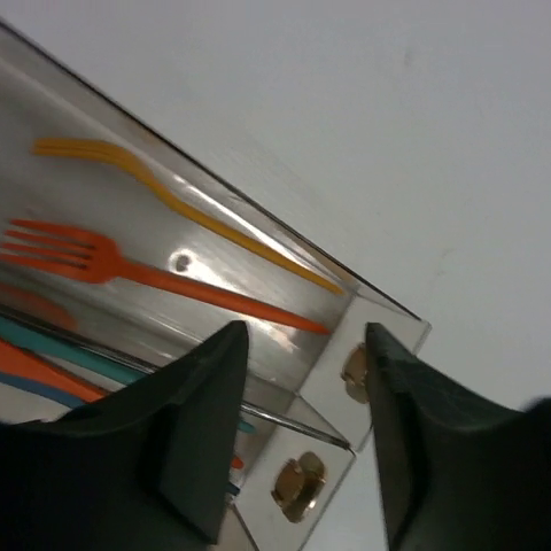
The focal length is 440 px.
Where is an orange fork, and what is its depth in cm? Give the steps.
Pixel: (80, 255)
Endpoints: (6, 234), (281, 308)
Apparent size = sqrt((281 - 6)^2 + (308 - 234)^2) = 285 px
Actual size: about 13.8 cm
Depth = focal length * actual size / apparent size = 440 * 13.8 / 285 = 21.3 cm
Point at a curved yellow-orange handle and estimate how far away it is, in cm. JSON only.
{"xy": [93, 149], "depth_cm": 19.5}
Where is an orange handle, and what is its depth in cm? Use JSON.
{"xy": [149, 276], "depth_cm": 21.9}
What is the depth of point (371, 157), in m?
0.273
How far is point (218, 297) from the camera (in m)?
0.240
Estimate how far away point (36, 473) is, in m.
0.043
